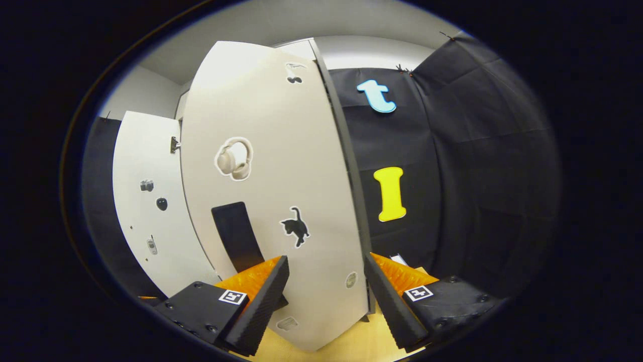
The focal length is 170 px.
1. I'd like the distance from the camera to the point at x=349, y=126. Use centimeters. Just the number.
76.4
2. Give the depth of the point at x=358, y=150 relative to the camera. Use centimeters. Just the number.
76.8
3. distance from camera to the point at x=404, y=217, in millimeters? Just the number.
790
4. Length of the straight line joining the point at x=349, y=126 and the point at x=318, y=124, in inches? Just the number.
22.6
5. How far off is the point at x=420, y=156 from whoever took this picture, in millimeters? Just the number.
776
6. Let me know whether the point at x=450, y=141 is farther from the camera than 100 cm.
no
